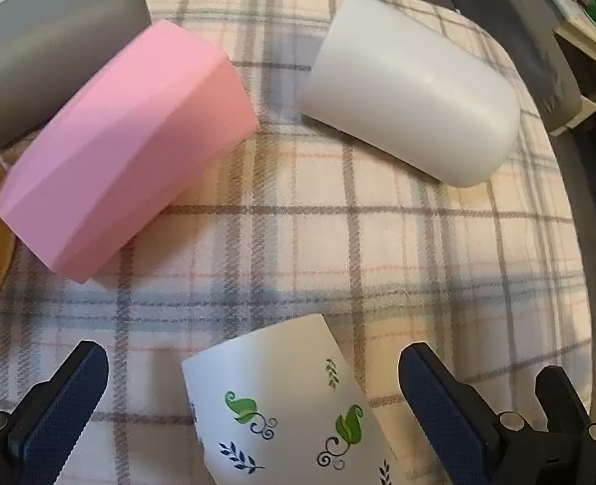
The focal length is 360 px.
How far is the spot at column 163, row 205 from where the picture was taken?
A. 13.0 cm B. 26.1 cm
A.
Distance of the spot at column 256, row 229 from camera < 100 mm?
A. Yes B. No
B.
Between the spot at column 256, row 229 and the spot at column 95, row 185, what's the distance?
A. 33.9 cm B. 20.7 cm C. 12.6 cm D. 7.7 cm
D.
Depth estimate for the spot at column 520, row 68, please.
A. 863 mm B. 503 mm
B.
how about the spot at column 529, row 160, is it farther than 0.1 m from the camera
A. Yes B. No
A.
